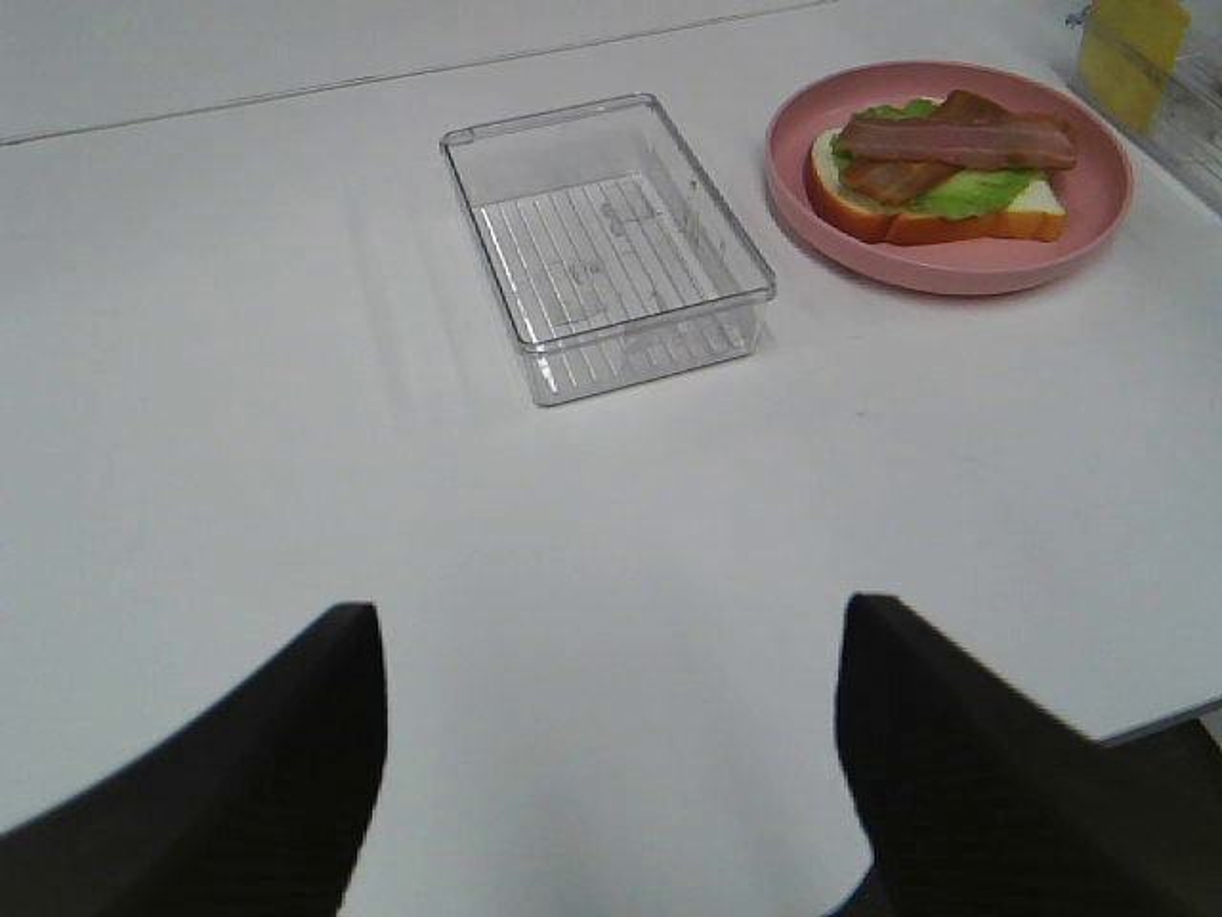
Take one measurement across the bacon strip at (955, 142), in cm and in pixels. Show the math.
Actual size: about 13.5 cm
Opposite edges: (841, 144), (1072, 141)
Size in the image = sqrt((1072 - 841)^2 + (144 - 141)^2) = 231 px
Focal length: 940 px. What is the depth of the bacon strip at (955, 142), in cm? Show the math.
Distance = focal length * actual size / size in the image = 940 * 13.5 / 231 = 54.9 cm
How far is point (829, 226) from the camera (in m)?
0.529
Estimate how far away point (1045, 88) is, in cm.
59.5
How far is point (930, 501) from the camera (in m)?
0.435
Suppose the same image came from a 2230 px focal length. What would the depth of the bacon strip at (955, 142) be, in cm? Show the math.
Distance = focal length * actual size / size in the image = 2230 * 13.5 / 231 = 130.3 cm
